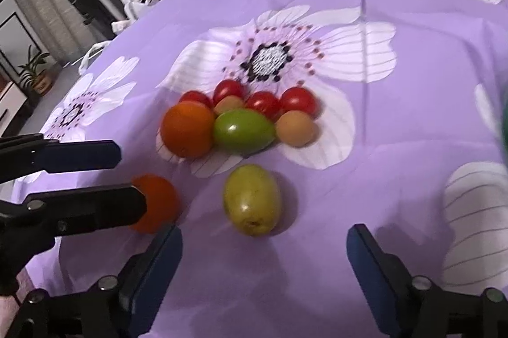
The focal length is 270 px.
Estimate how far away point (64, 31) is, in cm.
149.8
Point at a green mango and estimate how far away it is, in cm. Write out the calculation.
Location: (242, 132)
Opposite edges: (214, 124), (274, 139)
Span in the image = √((274 - 214)² + (139 - 124)²) = 62 px
Real span ≈ 4.5 cm
Distance from the camera = focal length × real span / span in the image = 270 × 4.5 / 62 = 19.6 cm
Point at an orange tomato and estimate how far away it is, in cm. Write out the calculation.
Location: (185, 128)
Opposite edges: (185, 157), (188, 101)
Span in the image = √((188 - 185)² + (157 - 101)²) = 56 px
Real span ≈ 4.3 cm
Distance from the camera = focal length × real span / span in the image = 270 × 4.3 / 56 = 20.7 cm
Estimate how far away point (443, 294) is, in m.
0.06
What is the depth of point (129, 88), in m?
0.32
